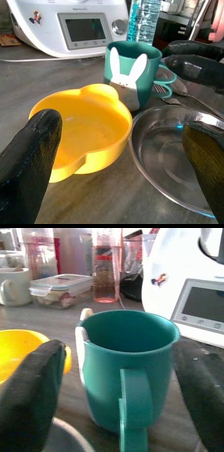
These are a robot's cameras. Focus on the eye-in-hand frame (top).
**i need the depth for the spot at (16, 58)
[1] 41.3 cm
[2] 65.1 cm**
1

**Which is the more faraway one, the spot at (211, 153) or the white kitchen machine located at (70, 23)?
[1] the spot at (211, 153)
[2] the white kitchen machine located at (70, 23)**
2

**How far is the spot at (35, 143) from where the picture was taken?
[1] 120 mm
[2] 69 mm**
2

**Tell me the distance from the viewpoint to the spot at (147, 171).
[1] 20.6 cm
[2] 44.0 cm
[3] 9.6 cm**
1

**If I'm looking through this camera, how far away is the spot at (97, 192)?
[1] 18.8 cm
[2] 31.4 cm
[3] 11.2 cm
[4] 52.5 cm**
1

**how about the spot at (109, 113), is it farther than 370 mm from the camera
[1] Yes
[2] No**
2

